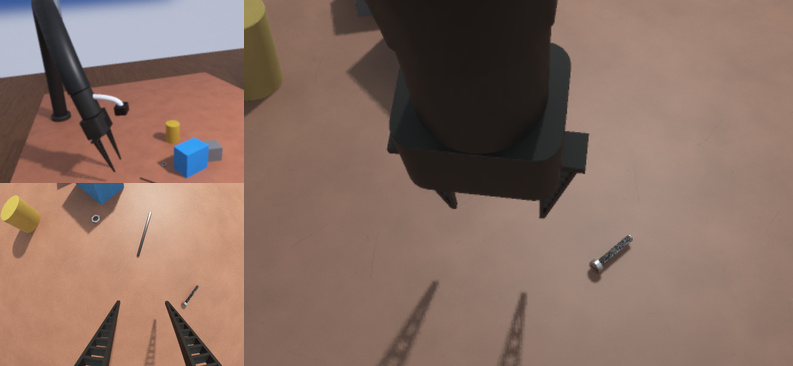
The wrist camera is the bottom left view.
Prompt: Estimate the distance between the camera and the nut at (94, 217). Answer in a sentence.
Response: The distance between the lens and the nut at (94, 217) is 204 millimetres.

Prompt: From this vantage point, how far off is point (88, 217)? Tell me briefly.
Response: The z-distance from the camera to point (88, 217) is 208 millimetres.

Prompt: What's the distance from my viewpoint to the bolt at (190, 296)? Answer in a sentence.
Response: The bolt at (190, 296) has a depth from the camera of 182 millimetres.

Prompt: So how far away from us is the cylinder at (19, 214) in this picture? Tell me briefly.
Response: The cylinder at (19, 214) is at a depth of 164 millimetres.

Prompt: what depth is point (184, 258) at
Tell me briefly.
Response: The distance from the camera to point (184, 258) is 192 millimetres.

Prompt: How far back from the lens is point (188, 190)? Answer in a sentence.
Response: From the viewpoint of this photo, point (188, 190) is 197 millimetres away.

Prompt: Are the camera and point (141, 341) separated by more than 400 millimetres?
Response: no

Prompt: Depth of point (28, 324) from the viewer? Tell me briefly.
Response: Looking through the camera, point (28, 324) is about 207 millimetres away.

